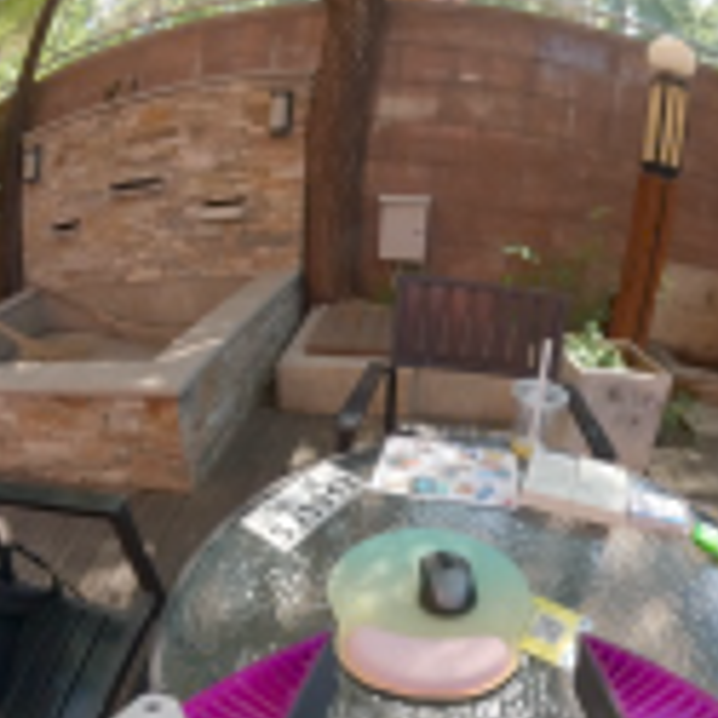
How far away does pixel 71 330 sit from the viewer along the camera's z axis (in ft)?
12.387

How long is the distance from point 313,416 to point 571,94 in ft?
8.905

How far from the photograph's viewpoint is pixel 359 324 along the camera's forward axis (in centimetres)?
289.5

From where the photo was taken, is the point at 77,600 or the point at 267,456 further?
the point at 267,456

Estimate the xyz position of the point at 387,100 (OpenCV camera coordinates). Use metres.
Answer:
(0.109, -1.798, 3.128)

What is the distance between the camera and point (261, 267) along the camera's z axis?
341.3 cm

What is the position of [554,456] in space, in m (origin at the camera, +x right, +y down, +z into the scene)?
(0.295, 0.143, 0.713)

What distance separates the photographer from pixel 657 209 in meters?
2.015

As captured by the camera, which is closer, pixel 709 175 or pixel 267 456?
pixel 267 456

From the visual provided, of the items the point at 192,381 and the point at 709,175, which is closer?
the point at 192,381

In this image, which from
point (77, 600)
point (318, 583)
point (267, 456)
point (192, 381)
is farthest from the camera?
point (267, 456)

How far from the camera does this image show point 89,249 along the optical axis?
3.515 m

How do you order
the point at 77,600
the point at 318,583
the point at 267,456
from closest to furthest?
the point at 318,583
the point at 77,600
the point at 267,456

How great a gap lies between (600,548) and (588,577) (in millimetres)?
60

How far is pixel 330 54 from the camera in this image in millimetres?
2722

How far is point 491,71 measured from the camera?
2.938m

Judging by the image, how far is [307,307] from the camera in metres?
3.467

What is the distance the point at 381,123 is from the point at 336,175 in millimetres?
537

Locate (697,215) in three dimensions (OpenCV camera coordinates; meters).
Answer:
(2.342, -1.182, 2.942)

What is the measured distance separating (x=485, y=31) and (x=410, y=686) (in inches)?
143.37

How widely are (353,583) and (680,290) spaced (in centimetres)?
347.8

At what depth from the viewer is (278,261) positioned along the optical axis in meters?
3.386

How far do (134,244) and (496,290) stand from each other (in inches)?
119.95
